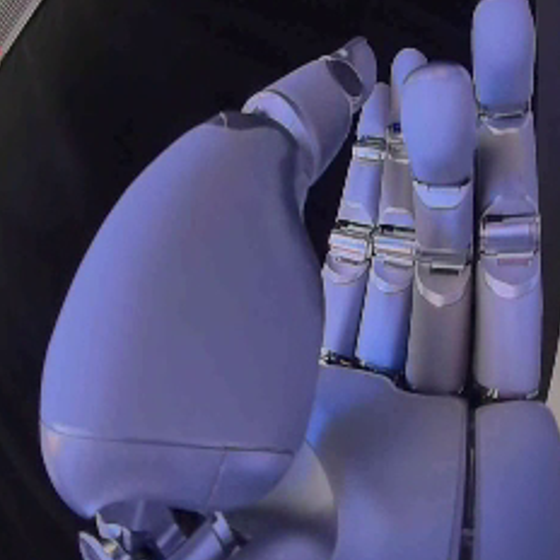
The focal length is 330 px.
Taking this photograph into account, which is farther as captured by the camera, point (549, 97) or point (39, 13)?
point (39, 13)

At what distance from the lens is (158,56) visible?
0.746 m

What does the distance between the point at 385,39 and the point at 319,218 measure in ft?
1.241

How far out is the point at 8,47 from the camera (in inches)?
35.47

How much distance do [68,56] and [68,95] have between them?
0.459ft

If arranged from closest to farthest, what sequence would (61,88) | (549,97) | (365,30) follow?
(549,97) → (365,30) → (61,88)

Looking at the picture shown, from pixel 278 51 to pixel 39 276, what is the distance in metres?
0.758

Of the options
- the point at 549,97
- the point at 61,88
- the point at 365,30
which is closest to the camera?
the point at 549,97

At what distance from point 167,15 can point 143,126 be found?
0.291 meters

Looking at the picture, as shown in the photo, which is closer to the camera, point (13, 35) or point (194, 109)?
point (194, 109)

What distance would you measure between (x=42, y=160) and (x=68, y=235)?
0.239 m

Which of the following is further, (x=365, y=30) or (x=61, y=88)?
(x=61, y=88)

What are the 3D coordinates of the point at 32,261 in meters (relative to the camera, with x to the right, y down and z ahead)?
(-0.654, -0.001, 0.744)

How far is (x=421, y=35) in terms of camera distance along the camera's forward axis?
24.11 inches

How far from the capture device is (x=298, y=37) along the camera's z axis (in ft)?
2.197

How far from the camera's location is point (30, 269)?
0.743 m

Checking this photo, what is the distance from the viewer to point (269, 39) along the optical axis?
683 mm

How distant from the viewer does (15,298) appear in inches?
29.15

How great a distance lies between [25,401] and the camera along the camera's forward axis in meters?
0.703

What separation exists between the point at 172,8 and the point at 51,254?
0.633 m

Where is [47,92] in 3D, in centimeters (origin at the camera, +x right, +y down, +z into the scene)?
(-74.9, -42.4, 81.6)

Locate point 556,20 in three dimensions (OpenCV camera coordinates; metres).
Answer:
(0.347, -0.232, 0.260)

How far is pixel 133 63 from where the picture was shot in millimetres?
761
